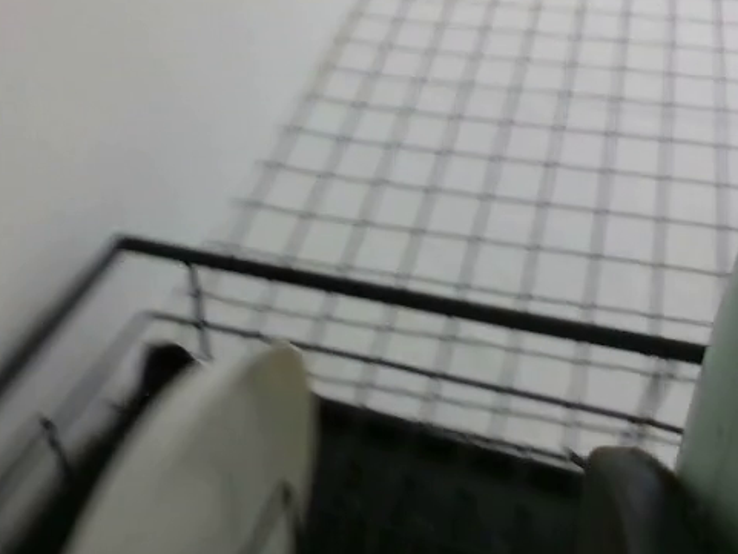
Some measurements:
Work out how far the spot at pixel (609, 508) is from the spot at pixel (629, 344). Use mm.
312 mm

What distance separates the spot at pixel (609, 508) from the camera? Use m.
0.102 m

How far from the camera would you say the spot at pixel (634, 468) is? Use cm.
10.7 cm

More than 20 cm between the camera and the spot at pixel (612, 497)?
no

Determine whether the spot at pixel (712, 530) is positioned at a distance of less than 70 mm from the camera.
no

